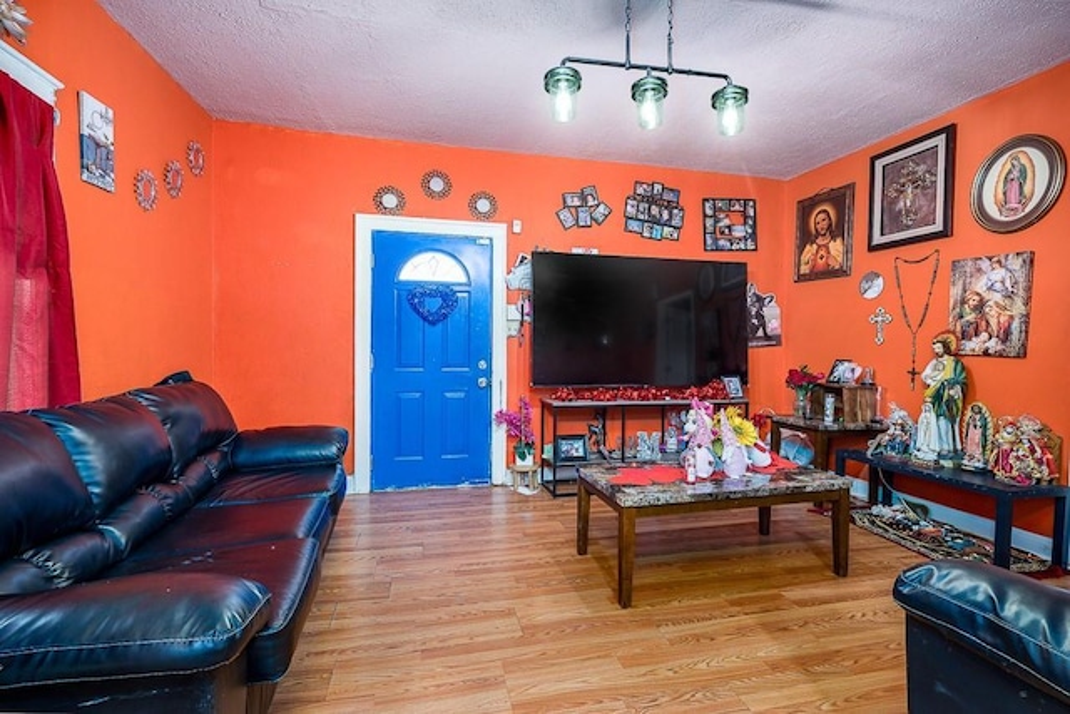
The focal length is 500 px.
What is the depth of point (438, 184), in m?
3.902
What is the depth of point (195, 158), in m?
3.264
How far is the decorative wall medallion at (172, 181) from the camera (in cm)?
298.4
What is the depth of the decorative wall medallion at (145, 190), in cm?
268.6
